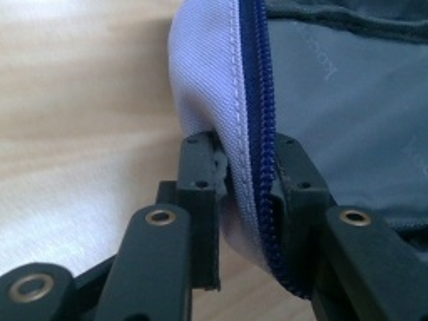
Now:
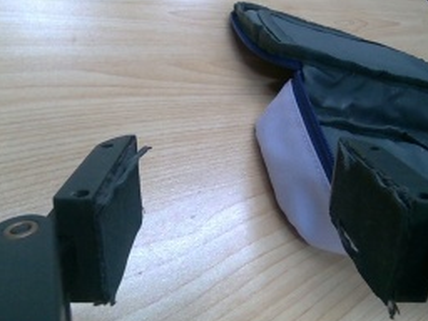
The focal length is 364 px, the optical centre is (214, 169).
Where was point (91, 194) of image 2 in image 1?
on the gripper
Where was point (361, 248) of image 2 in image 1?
on the gripper
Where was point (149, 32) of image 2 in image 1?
[78, 64]
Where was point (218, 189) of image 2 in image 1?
hidden
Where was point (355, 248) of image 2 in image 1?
on the gripper
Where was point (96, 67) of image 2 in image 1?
out of view
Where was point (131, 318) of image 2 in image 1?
out of view
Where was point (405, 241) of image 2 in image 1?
on the gripper
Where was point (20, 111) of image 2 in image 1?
out of view
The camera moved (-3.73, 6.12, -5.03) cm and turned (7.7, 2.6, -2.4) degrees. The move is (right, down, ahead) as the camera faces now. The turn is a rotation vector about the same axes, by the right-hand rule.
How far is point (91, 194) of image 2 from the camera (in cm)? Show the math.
In image 1: it moves with the camera, so can't triangulate
Depth ≈ 7.5 cm
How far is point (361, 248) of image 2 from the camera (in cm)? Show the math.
In image 1: it moves with the camera, so can't triangulate
Depth ≈ 9.4 cm
